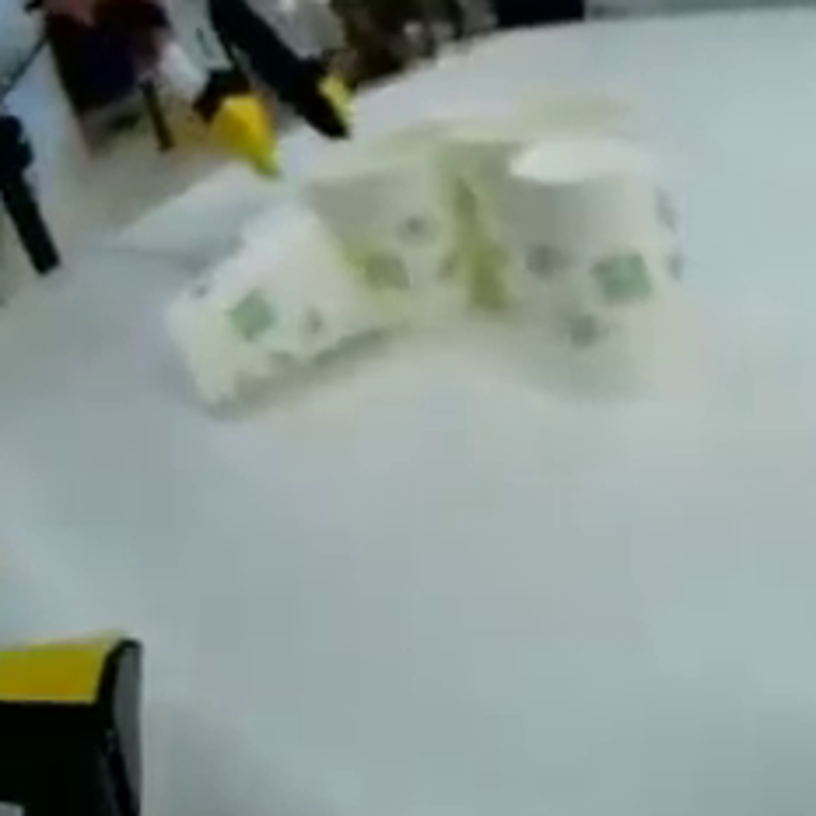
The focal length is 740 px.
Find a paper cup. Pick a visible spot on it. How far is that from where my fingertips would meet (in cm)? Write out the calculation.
Where the fingertips would meet: at (571, 630), depth ≈ 12.8 cm
Paper cup: at (586, 211), depth ≈ 23.4 cm
Ahead = object depth - fingertip depth = 23.4 - 12.8 = 10.6 cm
Right of the fingertips ≈ 1.3 cm
Down from the fingertips ≈ -9.2 cm
Distance = √(ahead² + right² + down²) = √(10.6² + 1.3² + (-9.2)²) = 14.1 cm
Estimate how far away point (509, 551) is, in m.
0.21
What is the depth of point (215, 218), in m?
0.61
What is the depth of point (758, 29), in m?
0.81
